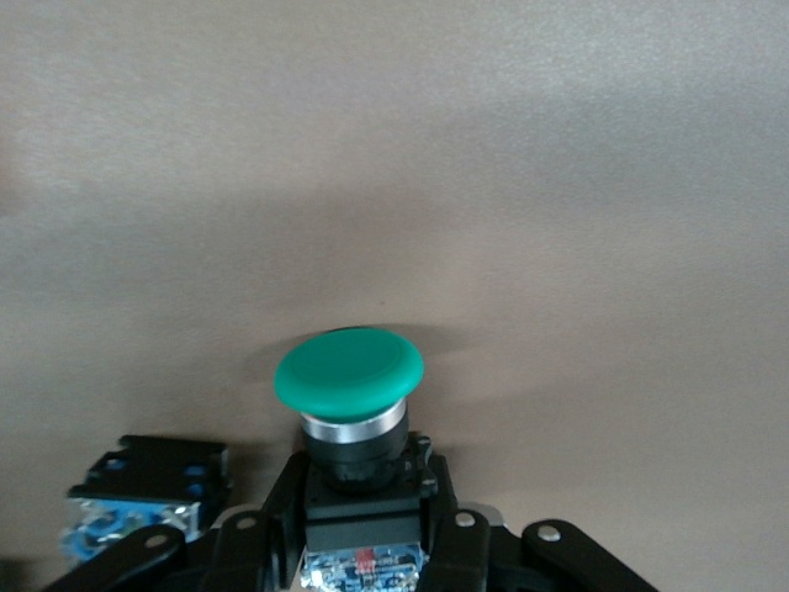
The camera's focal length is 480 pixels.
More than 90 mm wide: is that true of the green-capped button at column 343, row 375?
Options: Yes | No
No
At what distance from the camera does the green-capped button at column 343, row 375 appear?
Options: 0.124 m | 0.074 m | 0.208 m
0.124 m
